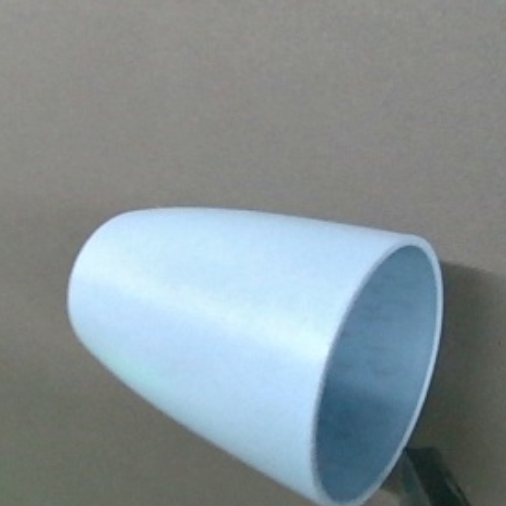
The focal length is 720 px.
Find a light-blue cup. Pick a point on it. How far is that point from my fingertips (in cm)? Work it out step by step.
Where the fingertips would meet: at (195, 496), depth ≈ 16.4 cm
Light-blue cup: at (281, 333), depth ≈ 17.1 cm
Forward = object depth − fingertip depth = 17.1 − 16.4 = 0.7 cm
Right of the fingertips ≈ 2.0 cm
Down from the fingertips ≈ -3.7 cm
Straight-line distance = √(forward² + right² + down²) = √(0.7² + 2.0² + (-3.7)²) = 4.3 cm
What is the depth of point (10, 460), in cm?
34.1
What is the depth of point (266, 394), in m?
0.171
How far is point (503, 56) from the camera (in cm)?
21.6
